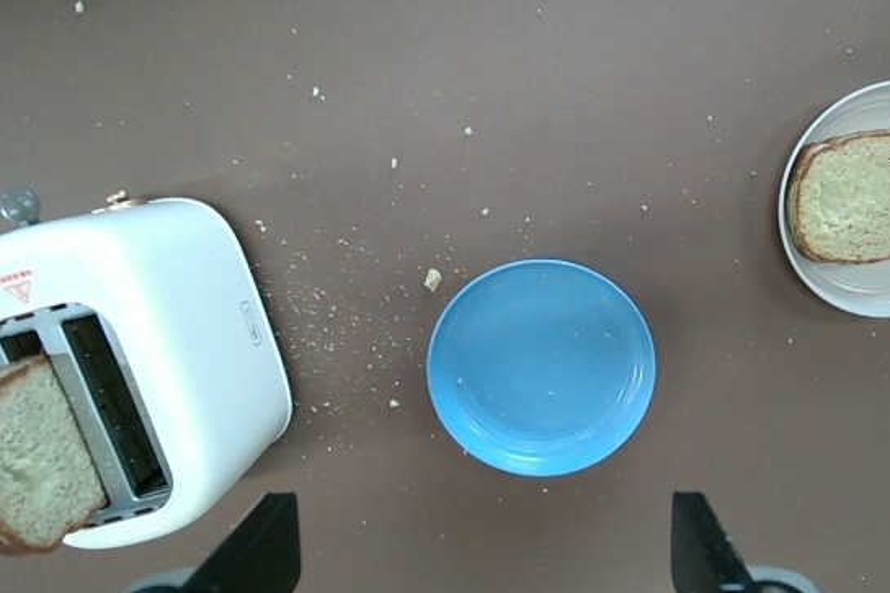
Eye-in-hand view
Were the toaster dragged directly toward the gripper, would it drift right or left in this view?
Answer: Right.
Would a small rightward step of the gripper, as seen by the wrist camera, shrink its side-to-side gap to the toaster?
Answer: No.
